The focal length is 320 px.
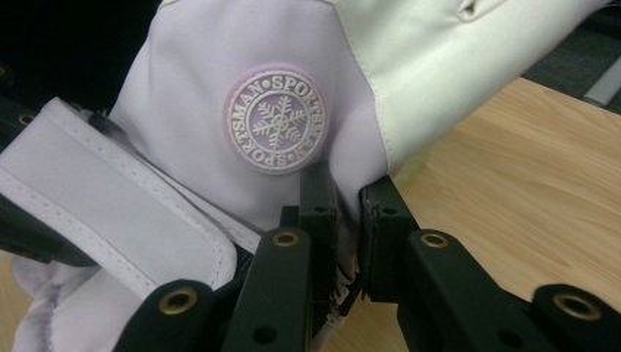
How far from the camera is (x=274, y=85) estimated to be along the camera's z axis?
92 millimetres

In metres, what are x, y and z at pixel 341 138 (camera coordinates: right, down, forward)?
(0.010, -0.012, 0.101)

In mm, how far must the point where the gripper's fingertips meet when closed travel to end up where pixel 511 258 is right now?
215

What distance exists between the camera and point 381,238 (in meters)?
0.08

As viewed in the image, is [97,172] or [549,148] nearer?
[97,172]

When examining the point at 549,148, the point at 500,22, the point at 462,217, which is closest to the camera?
the point at 500,22

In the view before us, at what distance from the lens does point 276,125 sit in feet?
0.32

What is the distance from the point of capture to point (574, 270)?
0.24 m

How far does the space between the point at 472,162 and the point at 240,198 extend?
27.2 cm

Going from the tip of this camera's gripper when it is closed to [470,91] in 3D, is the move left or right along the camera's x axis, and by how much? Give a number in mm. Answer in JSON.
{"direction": "right", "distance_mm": 38}

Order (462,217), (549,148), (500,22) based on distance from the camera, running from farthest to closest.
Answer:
(549,148) > (462,217) > (500,22)

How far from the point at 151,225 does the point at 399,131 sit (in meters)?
0.08

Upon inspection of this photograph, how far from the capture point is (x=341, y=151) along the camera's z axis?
10.1 centimetres

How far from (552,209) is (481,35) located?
0.25 meters

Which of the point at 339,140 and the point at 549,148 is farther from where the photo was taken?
the point at 549,148

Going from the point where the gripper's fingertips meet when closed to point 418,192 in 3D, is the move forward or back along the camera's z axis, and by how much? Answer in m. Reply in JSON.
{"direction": "forward", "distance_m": 0.183}

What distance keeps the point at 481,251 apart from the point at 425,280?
0.757 feet

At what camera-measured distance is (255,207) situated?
0.11 meters

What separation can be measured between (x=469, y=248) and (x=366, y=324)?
0.10 metres

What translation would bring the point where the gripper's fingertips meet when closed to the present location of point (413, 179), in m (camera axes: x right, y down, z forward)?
(0.090, -0.003, 0.192)

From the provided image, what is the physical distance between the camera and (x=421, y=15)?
0.297ft

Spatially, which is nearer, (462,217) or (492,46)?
(492,46)

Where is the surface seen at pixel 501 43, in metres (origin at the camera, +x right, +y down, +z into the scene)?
(0.054, -0.037, 0.089)

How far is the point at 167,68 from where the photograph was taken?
0.10 m

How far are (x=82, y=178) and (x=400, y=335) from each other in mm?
222

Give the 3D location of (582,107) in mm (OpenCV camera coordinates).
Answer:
(288, -72, 335)

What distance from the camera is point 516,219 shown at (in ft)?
0.89
